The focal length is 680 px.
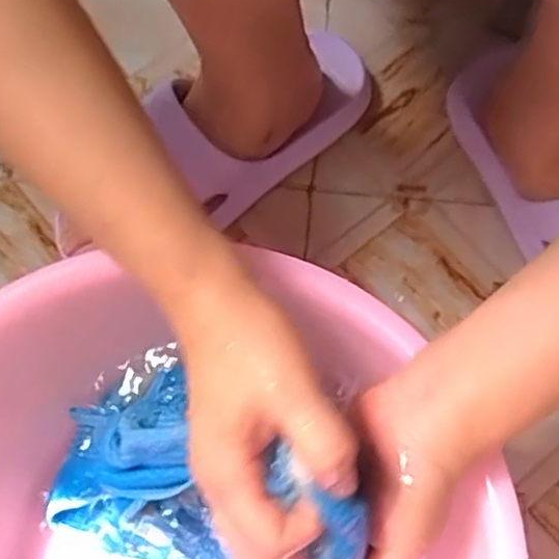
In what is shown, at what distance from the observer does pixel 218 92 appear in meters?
0.457

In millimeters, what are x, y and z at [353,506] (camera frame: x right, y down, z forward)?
(31, 95, 271)

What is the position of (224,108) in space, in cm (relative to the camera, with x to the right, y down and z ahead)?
(-3.4, -10.4, 46.1)

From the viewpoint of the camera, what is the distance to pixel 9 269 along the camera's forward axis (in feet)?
1.657

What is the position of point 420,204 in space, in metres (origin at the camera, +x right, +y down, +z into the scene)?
(0.105, -0.052, 0.522)

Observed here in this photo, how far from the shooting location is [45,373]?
397 millimetres

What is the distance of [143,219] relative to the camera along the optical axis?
0.935 feet

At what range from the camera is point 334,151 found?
54.3 centimetres

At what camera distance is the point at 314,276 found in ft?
1.170

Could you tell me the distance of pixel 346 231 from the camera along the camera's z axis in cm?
51.4

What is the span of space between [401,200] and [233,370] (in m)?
0.292

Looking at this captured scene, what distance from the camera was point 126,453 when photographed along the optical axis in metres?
0.378

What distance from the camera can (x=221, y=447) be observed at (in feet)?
0.873
